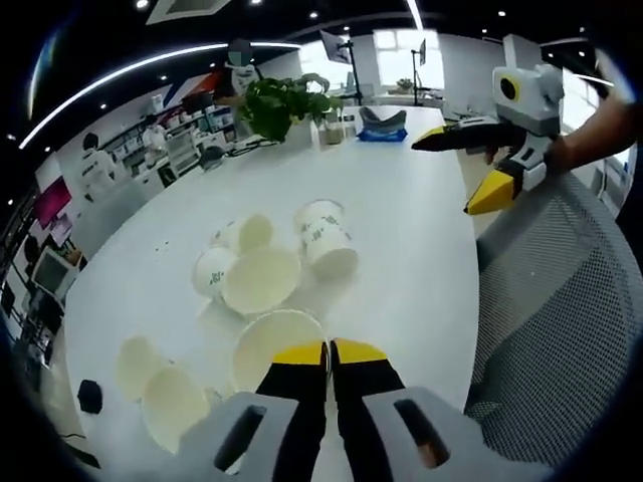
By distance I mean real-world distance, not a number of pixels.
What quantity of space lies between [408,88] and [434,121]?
10.154ft

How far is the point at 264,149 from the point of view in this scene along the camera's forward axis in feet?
2.79

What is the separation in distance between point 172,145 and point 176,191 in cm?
208.3

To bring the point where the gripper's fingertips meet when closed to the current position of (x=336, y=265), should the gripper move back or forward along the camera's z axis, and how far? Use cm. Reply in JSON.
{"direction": "forward", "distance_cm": 12.4}

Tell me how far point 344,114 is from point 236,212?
570 millimetres

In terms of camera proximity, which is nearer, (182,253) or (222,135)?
(182,253)

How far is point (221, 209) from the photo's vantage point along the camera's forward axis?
47.4 cm

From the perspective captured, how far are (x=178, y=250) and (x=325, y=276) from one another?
1.105 ft

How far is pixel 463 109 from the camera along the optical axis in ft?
10.77

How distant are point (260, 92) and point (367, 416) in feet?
2.73

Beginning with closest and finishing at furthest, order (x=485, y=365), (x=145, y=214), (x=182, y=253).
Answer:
(x=485, y=365)
(x=182, y=253)
(x=145, y=214)

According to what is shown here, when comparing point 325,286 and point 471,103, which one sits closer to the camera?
point 325,286

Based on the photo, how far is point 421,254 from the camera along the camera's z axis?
26.8cm

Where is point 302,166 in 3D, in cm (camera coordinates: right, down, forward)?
(-6.8, -21.5, 58.4)

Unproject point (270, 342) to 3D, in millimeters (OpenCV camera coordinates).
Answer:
(-39, 72, 134)

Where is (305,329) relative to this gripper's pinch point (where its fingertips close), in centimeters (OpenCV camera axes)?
(-1.1, 0.9, 0.9)

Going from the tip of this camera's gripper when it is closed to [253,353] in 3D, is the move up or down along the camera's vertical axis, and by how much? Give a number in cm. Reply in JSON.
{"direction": "down", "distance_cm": 2.6}

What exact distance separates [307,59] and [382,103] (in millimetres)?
2966

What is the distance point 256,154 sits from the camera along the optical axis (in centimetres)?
81.1

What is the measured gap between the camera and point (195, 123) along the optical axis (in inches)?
140.32

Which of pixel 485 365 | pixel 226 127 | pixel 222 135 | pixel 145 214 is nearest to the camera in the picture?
pixel 485 365

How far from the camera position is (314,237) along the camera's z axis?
245 mm

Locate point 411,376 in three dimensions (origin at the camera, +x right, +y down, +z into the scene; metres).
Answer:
(0.079, 0.127, 0.158)

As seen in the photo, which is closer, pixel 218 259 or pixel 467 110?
pixel 218 259

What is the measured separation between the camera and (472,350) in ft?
0.52

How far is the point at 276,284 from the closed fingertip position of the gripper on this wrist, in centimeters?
5.7

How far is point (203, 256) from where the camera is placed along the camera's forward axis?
23.6cm
